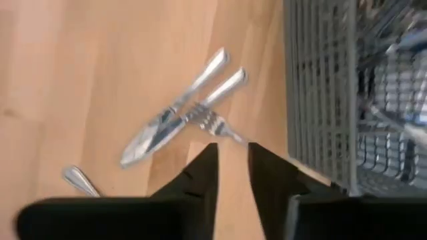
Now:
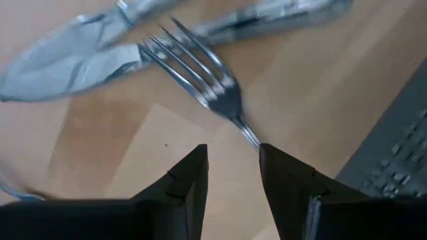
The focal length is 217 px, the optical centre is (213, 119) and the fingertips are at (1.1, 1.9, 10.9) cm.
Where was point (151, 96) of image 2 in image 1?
[189, 139]
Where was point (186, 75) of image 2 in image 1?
[202, 123]
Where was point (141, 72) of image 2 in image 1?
[183, 130]
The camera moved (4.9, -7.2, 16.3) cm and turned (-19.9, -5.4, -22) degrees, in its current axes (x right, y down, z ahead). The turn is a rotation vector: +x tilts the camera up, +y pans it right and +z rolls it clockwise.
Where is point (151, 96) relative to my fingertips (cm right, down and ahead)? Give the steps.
In image 1: (189, 139)
Lens distortion: small
With the camera's turn undone = (189, 139) rotated by (19.9, 5.4, 22) degrees = (218, 57)
Disparity in x = 218 − 151 = 67 px
Pixels from centre = 218 − 213 = 5 px
Depth = (focal length × move right − pixels from centre × move ahead) / disparity = (217 × 4.9 − 5 × 16.3) / 67 = (1063.3 − 81.5) / 67 = 981.8 / 67 = 14.7 cm
Right of the camera = (x − centre x) × depth / focal length = (151 − 213) × 14.7 / 217 = -4.2 cm
Down from the camera = (y − centre y) × depth / focal length = (96 − 119) × 14.7 / 217 = -1.6 cm
Offset = (right, down, depth) − fingertips = (-4.2, -1.6, 14.7) − (1.1, 1.9, 10.9) = (-5.3, -3.5, 3.8) cm
Between the fingers? no
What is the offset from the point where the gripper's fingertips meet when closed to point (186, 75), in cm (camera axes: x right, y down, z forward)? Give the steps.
In image 1: (202, 123)
Lens distortion: small
With the camera's turn undone = (202, 123) rotated by (19.9, 5.4, 22) degrees = (236, 46)
Disparity in x = 236 − 186 = 50 px
Pixels from centre = 236 − 213 = 23 px
Depth = (focal length × move right − pixels from centre × move ahead) / disparity = (217 × 4.9 − 23 × 16.3) / 50 = (1063.3 − 374.9) / 50 = 688.4 / 50 = 13.8 cm
Right of the camera = (x − centre x) × depth / focal length = (186 − 213) × 13.8 / 217 = -1.7 cm
Down from the camera = (y − centre y) × depth / focal length = (75 − 119) × 13.8 / 217 = -2.8 cm
Offset = (right, down, depth) − fingertips = (-1.7, -2.8, 13.8) − (1.1, 1.9, 10.9) = (-2.8, -4.7, 2.9) cm
Between the fingers? no
